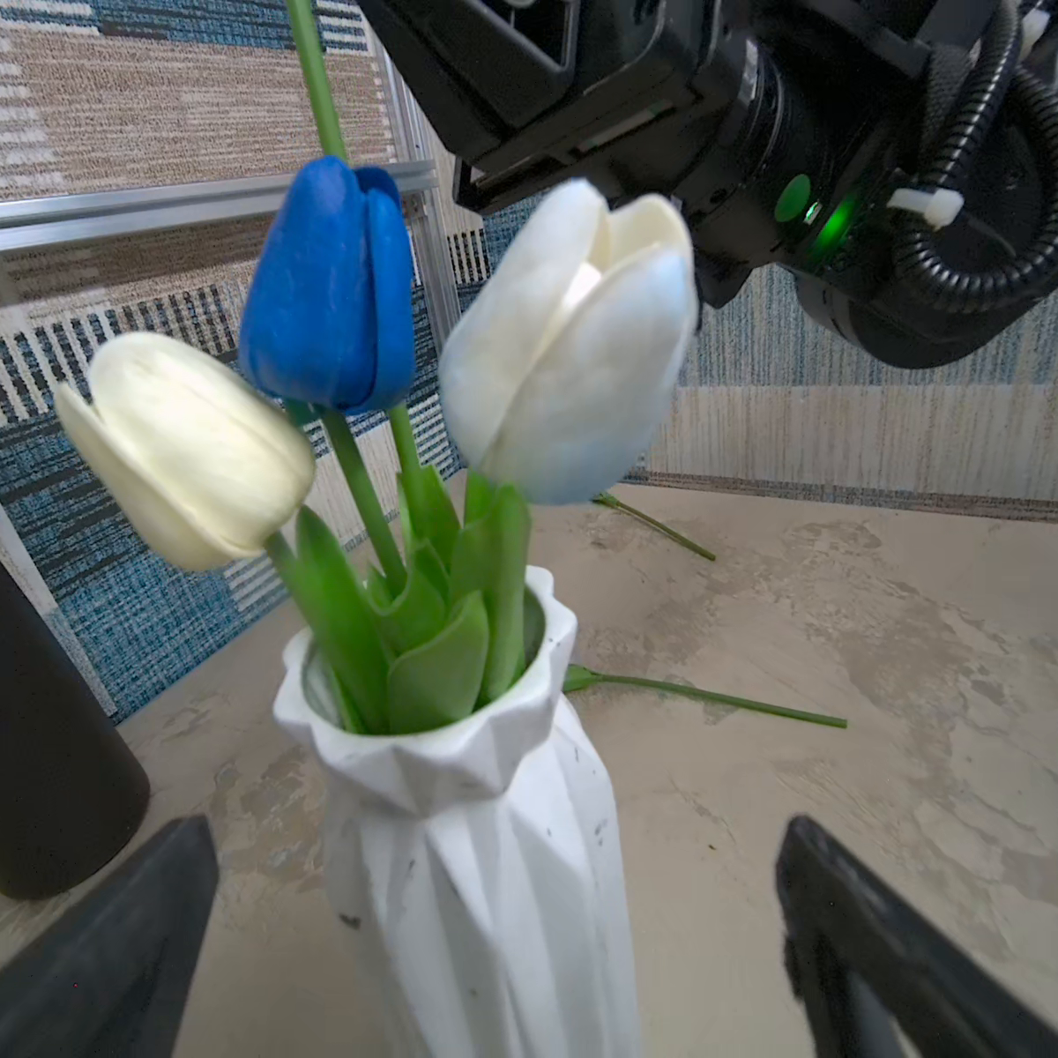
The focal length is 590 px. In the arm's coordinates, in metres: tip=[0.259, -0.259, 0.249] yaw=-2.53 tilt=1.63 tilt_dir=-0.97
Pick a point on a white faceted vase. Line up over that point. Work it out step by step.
White faceted vase: at (472, 850)
Where the gripper would land: below the picture
Gap right in the picture ≈ -0.008 m
Gap up in the picture ≈ 0.022 m
Picture right, in the arm's axes = (cos(yaw), sin(yaw)) = (cos(-2.53), sin(-2.53)) = (-0.819, -0.574)
Picture up, in the arm's axes = (-sin(yaw), cos(yaw)) = (0.574, -0.819)
Move = gap right · picture right + gap up · picture up = -0.008 · (-0.819, -0.574) + 0.022 · (0.574, -0.819) = (0.019, -0.013) m
New position = tip + move = (0.259, -0.259) + (0.019, -0.013) = (0.278, -0.272) m
Distance to move = √(0.019² + (-0.013)²) = 0.023 m
Lined up before moving (within 0.02 m)? 0.023 ≥ 0.02, so no
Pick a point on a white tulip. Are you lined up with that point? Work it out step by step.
White tulip: at (513, 398)
Where the gripper would land: below the picture
Gap right in the picture ≈ 0.017 m
Gap up in the picture ≈ 0.019 m
Picture right, in the arm's axes = (cos(yaw), sin(yaw)) = (cos(-2.53), sin(-2.53)) = (-0.819, -0.574)
Picture up, in the arm's axes = (-sin(yaw), cos(yaw)) = (0.574, -0.819)
Move = gap right · picture right + gap up · picture up = 0.017 · (-0.819, -0.574) + 0.019 · (0.574, -0.819) = (-0.003, -0.025) m
New position = tip + move = (0.259, -0.259) + (-0.003, -0.025) = (0.256, -0.284) m
Distance to move = √((-0.003)² + (-0.025)²) = 0.025 m
Lined up (within 0.02 m)? 0.025 ≥ 0.02, so no
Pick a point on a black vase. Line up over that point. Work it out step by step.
Black vase: at (25, 758)
Where the gripper would land: below the picture
Gap right in the picture ≈ -0.309 m
Gap up in the picture ≈ 0.209 m
Picture right, in the arm's axes = (cos(yaw), sin(yaw)) = (cos(-2.53), sin(-2.53)) = (-0.819, -0.574)
Picture up, in the arm's axes = (-sin(yaw), cos(yaw)) = (0.574, -0.819)
Move = gap right · picture right + gap up · picture up = -0.309 · (-0.819, -0.574) + 0.209 · (0.574, -0.819) = (0.373, 0.006) m
New position = tip + move = (0.259, -0.259) + (0.373, 0.006) = (0.632, -0.253) m
Distance to move = √(0.373² + 0.006²) = 0.373 m
Lined up before moving (within 0.02 m)? 0.373 ≥ 0.02, so no
